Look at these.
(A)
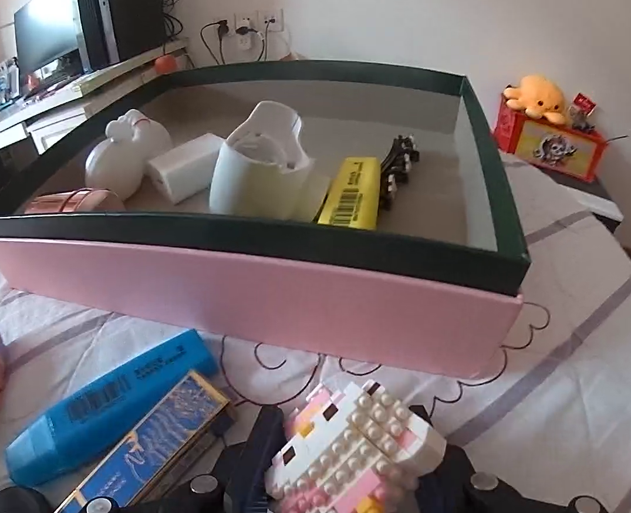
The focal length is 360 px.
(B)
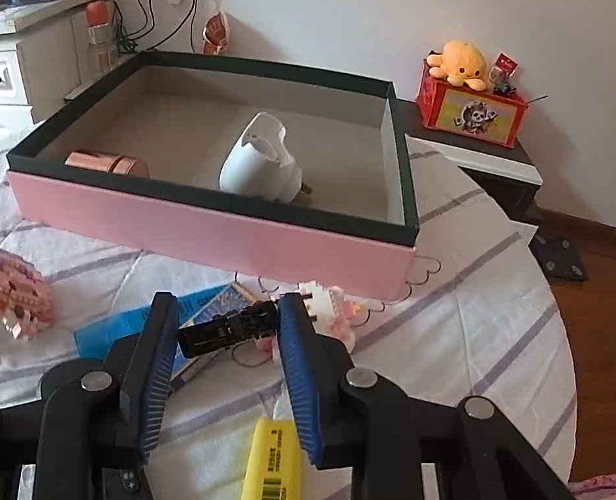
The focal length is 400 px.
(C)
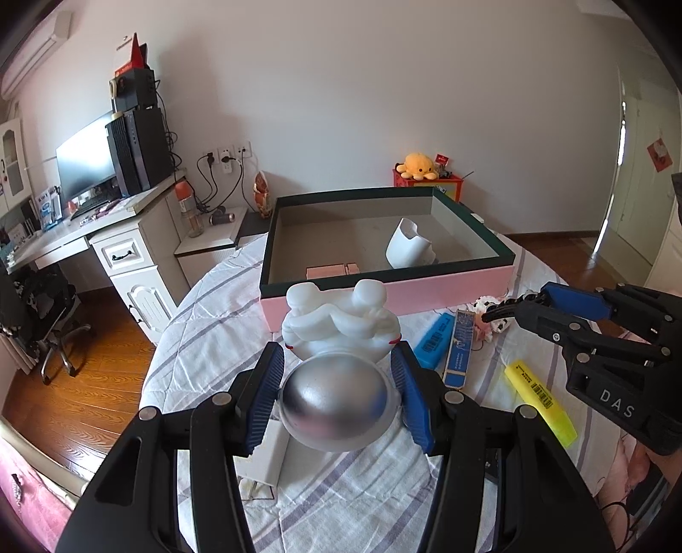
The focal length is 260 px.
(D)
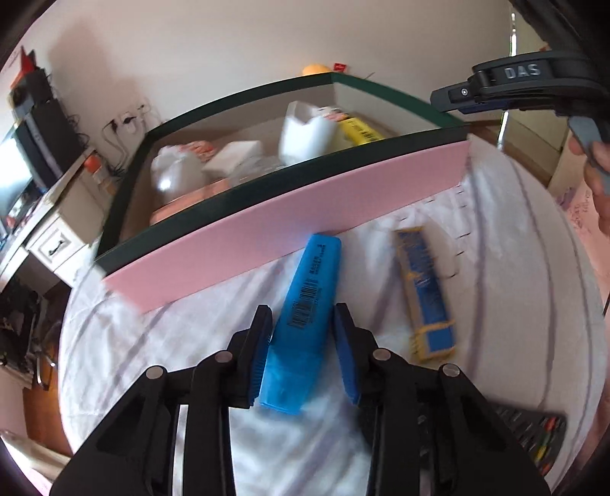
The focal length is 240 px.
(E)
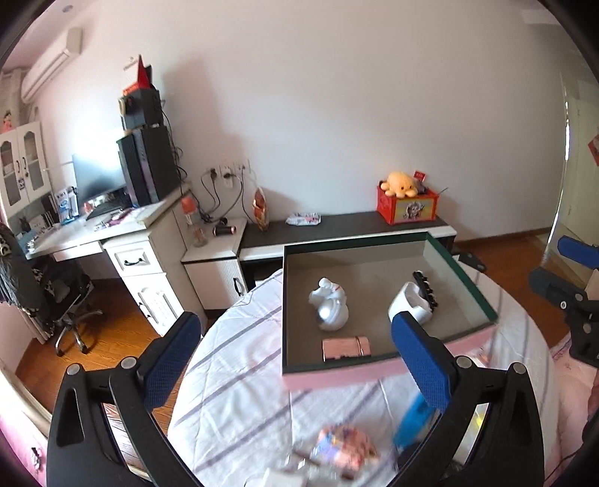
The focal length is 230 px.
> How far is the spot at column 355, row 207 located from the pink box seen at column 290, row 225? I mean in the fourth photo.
0.043 m
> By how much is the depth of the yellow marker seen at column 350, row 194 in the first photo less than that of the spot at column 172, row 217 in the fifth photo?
0.835 m
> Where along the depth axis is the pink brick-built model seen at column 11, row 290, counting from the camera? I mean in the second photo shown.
0.173 m
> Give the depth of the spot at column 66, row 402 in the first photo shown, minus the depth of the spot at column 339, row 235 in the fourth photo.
-0.050 m
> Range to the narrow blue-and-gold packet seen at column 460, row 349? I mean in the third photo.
0.208 m
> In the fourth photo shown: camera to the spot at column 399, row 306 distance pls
0.121 m
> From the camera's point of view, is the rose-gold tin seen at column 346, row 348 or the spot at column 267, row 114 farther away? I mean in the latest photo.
The spot at column 267, row 114
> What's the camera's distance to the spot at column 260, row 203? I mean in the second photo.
0.223 m
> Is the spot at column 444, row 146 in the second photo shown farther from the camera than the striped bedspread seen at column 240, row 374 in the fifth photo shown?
Yes
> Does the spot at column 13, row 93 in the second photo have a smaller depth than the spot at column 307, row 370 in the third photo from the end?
No
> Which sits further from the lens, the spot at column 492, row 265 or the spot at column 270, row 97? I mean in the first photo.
The spot at column 270, row 97
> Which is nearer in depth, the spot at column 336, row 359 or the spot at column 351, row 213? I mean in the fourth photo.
The spot at column 336, row 359
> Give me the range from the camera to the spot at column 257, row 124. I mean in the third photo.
1.091 m
